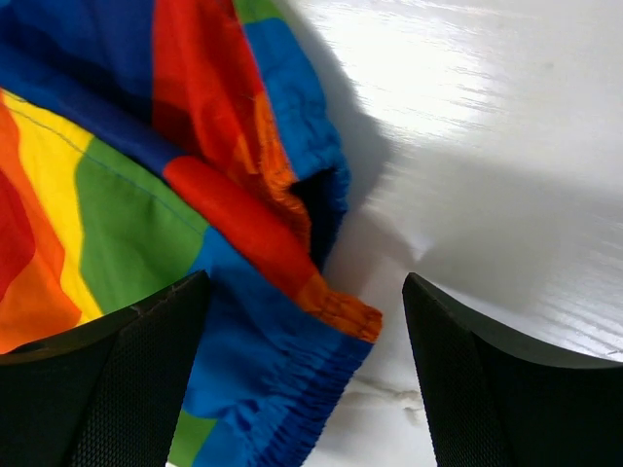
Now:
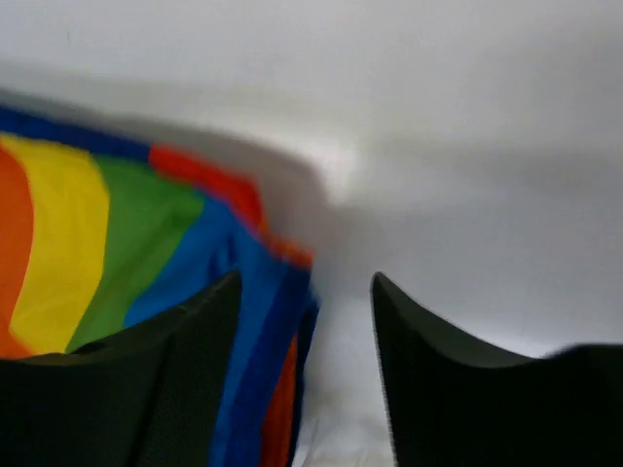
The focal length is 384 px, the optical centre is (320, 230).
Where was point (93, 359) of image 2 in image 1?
on the gripper
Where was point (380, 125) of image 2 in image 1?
out of view
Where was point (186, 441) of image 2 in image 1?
on the gripper
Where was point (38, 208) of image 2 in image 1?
out of view
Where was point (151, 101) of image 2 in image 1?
out of view
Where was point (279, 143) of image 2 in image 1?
out of view
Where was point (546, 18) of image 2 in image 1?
out of view
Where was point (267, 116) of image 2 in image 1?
out of view
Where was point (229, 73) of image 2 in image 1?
out of view
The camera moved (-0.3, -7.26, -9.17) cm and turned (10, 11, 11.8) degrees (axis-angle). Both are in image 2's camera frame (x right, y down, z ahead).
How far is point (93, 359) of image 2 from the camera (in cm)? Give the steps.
Match in image 1: it moves with the camera, so can't triangulate
Depth by eye ≈ 6.5 cm
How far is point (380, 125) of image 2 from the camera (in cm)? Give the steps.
Match in image 1: out of view, so can't triangulate
Depth by eye ≈ 20.4 cm
